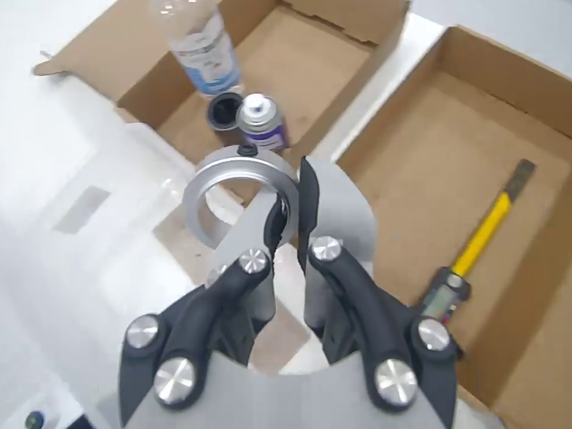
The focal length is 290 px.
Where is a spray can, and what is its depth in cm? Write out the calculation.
Location: (260, 119)
Endpoints: (242, 132), (282, 114)
Size in pixels = √((282 - 242)² + (132 - 114)²) = 44 px
True size ≈ 4.0 cm
Distance from the camera = focal length × true size / size in pixels = 290 × 4.0 / 44 = 26.4 cm
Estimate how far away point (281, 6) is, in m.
0.45
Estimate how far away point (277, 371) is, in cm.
28.3
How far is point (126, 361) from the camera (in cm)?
6.4
